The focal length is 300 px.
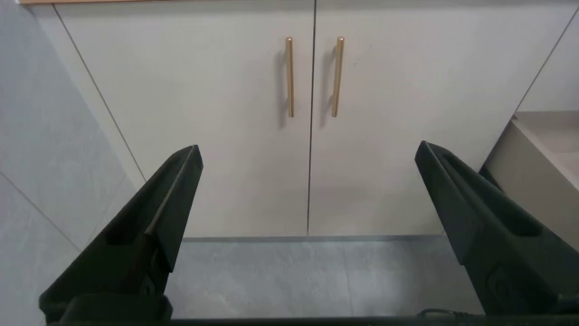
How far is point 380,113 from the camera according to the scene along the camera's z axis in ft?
1.846

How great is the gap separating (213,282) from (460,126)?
77.1cm

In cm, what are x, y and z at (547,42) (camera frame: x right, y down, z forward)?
(42.4, -19.9, 47.1)

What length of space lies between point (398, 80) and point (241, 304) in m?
0.714

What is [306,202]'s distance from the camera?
0.754m

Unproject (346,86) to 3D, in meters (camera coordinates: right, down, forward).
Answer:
(0.104, -0.139, 0.520)

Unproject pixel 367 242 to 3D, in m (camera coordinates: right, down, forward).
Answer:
(0.269, 0.260, 0.986)

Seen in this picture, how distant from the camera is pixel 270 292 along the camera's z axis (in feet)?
2.821

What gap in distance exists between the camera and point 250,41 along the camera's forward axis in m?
0.460

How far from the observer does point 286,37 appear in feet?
1.485

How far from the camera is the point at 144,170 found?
0.660 meters

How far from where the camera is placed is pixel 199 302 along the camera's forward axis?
834 mm

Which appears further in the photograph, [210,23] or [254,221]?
[254,221]

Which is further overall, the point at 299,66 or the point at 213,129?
the point at 213,129

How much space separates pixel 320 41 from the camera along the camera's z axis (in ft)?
1.513

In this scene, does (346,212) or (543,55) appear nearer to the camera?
(543,55)

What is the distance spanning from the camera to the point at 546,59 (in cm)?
49.5

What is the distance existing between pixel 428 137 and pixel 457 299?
54.4 centimetres

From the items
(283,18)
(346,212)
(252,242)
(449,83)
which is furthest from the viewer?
(252,242)

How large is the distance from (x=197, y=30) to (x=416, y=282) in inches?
34.76

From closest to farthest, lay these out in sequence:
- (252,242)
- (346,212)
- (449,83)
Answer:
(449,83)
(346,212)
(252,242)

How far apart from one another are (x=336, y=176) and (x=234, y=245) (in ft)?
1.549
